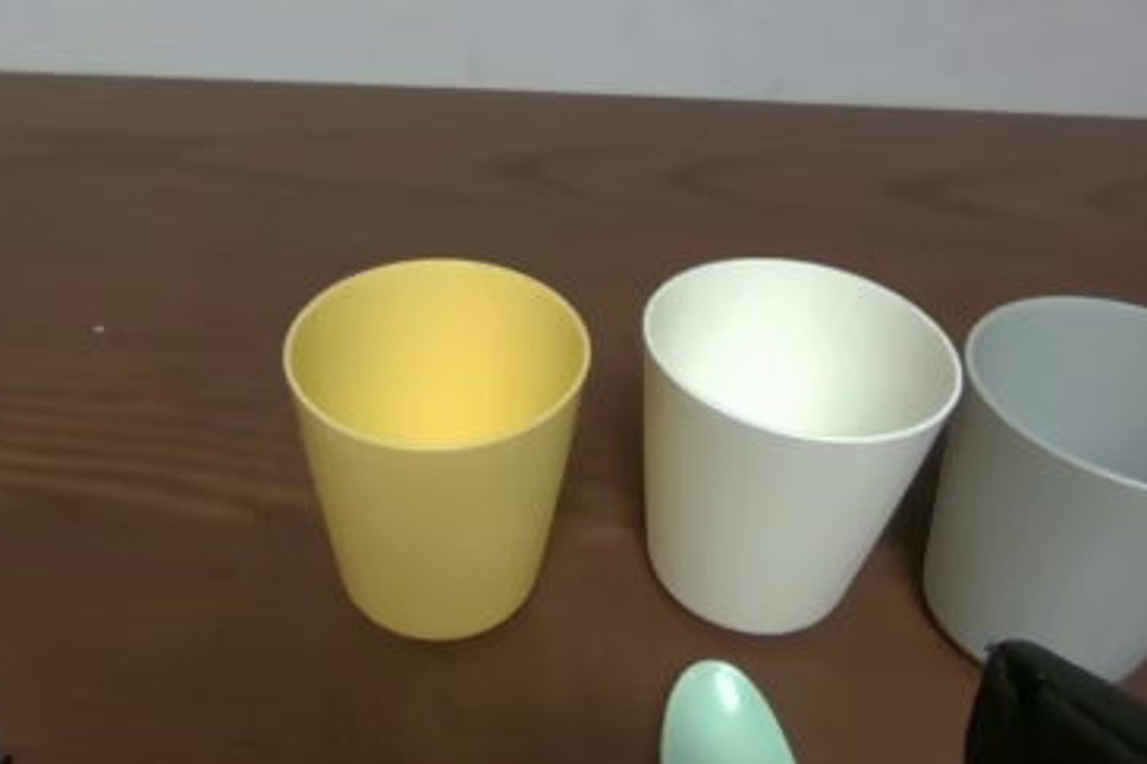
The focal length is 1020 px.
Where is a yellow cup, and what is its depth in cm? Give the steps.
Location: (438, 344)
Opposite edges: (374, 620), (459, 263)
Size in pixels = √((459 − 374)² + (620 − 263)²) = 367 px
True size ≈ 10.1 cm
Distance from the camera = focal length × true size / size in pixels = 1020 × 10.1 / 367 = 28.1 cm
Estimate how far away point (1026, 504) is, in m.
0.23
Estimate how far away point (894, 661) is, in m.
0.28
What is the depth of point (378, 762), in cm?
25.3
